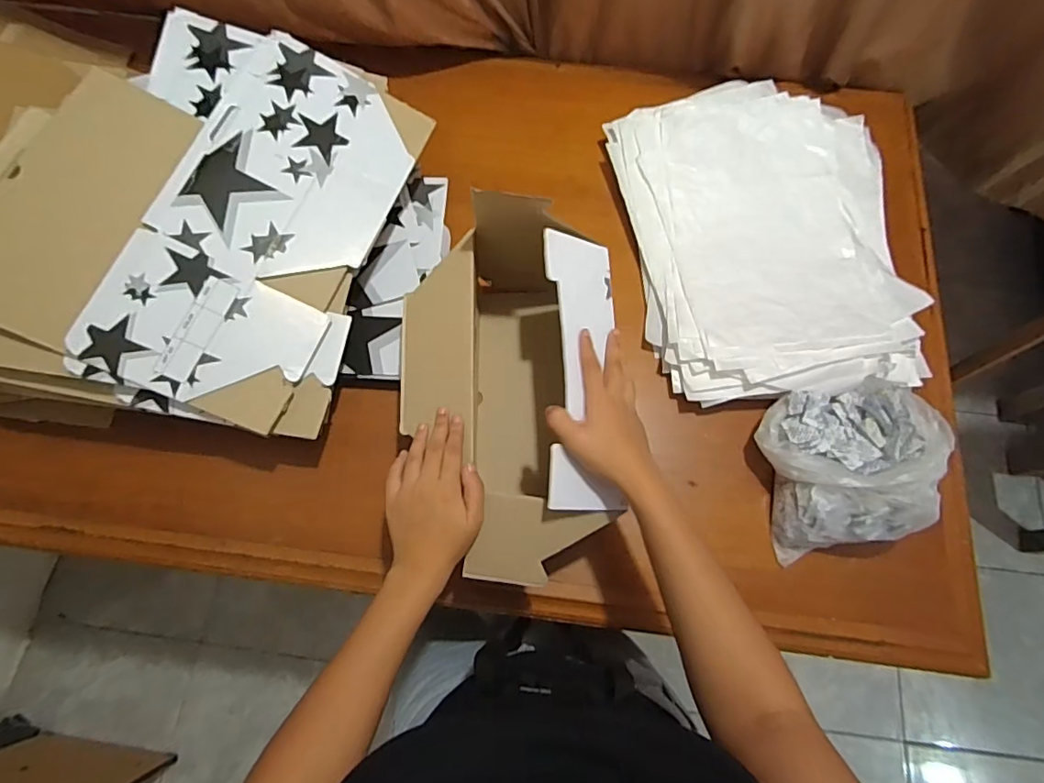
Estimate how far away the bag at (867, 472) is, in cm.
57.1
